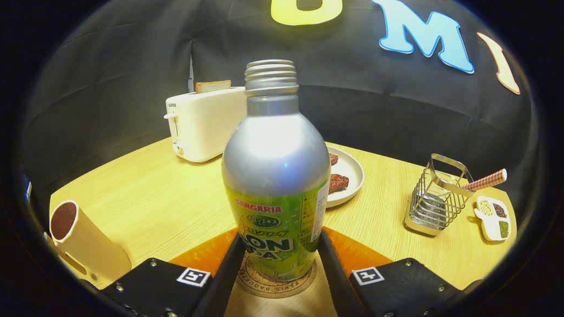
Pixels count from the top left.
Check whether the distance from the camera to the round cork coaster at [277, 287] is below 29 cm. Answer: yes
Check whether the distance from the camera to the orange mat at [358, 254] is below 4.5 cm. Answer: no
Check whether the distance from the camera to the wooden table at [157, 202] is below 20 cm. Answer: no
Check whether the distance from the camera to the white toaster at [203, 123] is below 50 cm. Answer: yes
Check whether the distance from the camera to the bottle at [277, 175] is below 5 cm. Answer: no
